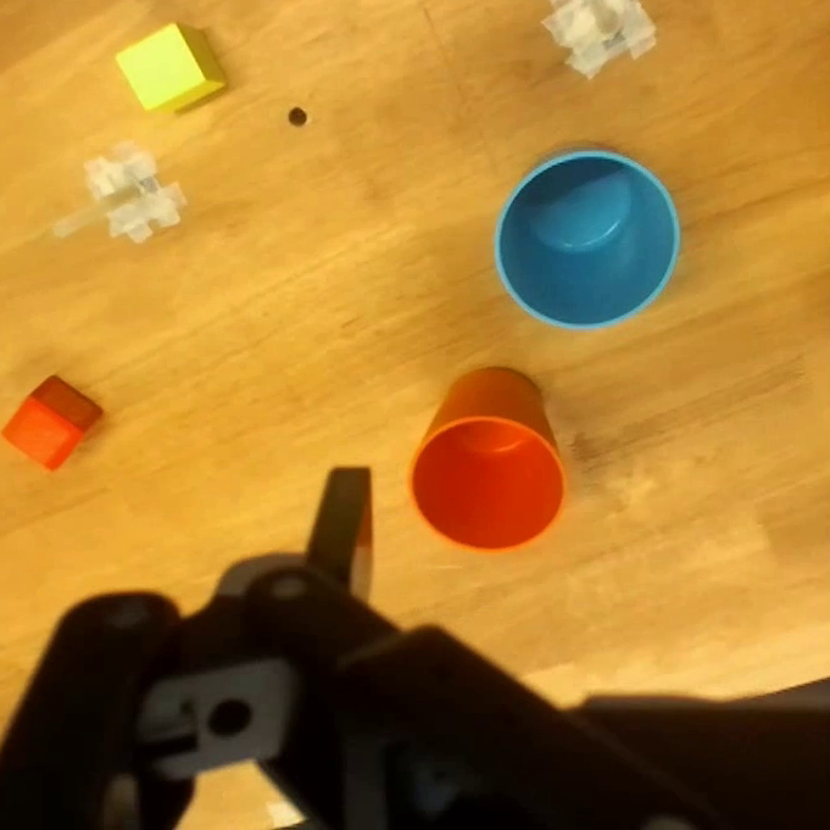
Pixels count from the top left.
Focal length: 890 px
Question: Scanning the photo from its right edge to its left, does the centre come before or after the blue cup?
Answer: after

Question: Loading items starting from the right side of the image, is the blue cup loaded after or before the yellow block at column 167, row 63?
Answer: before

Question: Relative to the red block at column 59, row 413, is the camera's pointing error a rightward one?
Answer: yes

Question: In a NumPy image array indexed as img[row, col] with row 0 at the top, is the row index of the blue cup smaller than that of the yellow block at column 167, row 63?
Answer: no

